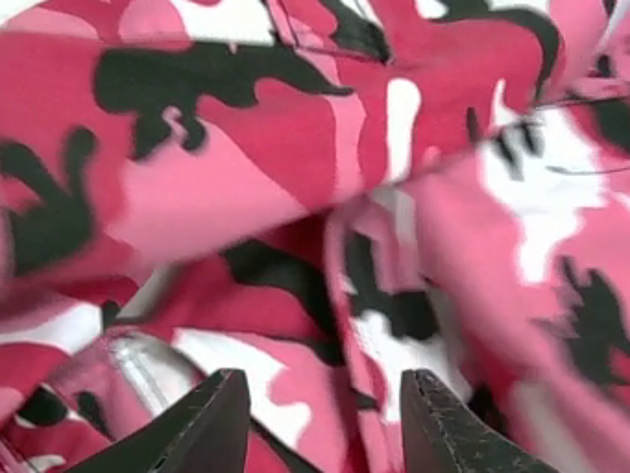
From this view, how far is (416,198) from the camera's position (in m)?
0.309

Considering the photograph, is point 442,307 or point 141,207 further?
point 442,307

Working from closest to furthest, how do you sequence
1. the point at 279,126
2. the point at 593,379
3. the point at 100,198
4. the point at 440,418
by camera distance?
the point at 440,418, the point at 100,198, the point at 279,126, the point at 593,379

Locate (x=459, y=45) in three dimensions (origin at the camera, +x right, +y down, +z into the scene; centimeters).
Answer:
(6.6, -8.7, 33.5)

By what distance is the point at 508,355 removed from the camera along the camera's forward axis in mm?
291

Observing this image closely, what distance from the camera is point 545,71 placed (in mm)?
360

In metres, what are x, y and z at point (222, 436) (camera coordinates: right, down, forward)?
(-0.015, 0.033, 0.118)

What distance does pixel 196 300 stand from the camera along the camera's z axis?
280 millimetres

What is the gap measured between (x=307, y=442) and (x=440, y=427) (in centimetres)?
18.6

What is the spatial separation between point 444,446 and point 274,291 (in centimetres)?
20.3

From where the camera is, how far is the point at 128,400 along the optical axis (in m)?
0.250

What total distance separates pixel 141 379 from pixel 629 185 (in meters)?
0.290

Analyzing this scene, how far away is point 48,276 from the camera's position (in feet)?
0.696

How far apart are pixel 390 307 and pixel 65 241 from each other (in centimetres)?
14.3

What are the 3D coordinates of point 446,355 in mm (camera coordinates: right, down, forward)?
(58, 52, 312)

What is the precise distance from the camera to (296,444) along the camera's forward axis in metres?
0.277

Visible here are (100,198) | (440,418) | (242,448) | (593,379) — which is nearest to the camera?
(440,418)

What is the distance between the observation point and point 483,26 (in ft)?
1.141

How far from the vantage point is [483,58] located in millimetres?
333

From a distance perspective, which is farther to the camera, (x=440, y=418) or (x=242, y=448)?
(x=242, y=448)

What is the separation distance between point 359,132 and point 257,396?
0.356 feet

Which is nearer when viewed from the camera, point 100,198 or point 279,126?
point 100,198

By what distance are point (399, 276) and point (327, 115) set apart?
0.078 m
